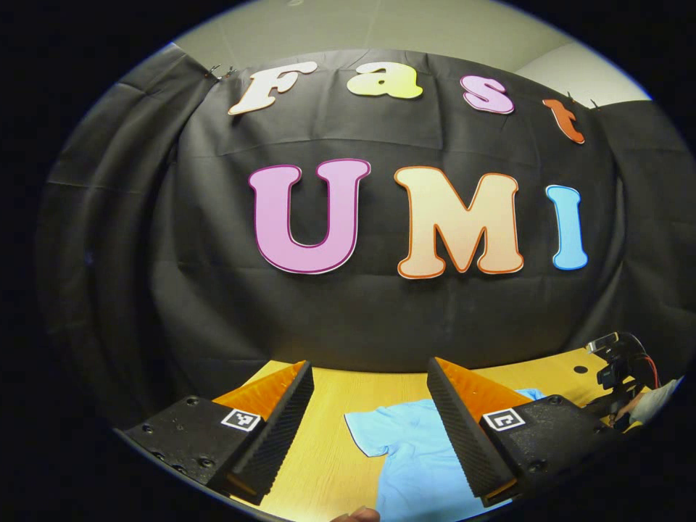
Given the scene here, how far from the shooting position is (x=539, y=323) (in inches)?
17.97

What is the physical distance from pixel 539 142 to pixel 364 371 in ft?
3.075

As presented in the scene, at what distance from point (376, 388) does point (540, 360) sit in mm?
504

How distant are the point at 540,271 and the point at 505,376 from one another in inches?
13.08

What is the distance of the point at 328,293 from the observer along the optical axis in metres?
0.545

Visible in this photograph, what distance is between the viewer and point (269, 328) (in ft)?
1.923

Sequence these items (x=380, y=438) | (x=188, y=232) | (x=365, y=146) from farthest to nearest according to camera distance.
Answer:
(x=188, y=232)
(x=365, y=146)
(x=380, y=438)

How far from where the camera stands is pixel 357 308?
538 millimetres

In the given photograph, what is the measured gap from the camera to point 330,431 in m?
0.326

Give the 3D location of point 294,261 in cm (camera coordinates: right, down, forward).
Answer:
(-12.8, 0.1, 54.7)

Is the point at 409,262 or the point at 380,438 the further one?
the point at 409,262

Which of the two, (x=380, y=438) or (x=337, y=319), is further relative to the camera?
(x=337, y=319)

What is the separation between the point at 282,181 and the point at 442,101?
54.4 centimetres

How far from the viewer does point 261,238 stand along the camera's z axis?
0.558 m

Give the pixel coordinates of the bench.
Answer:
[322, 450]

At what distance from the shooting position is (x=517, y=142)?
0.453 metres

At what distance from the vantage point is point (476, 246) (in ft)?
1.568

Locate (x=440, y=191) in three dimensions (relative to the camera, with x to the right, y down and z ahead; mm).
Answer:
(211, -185, 486)
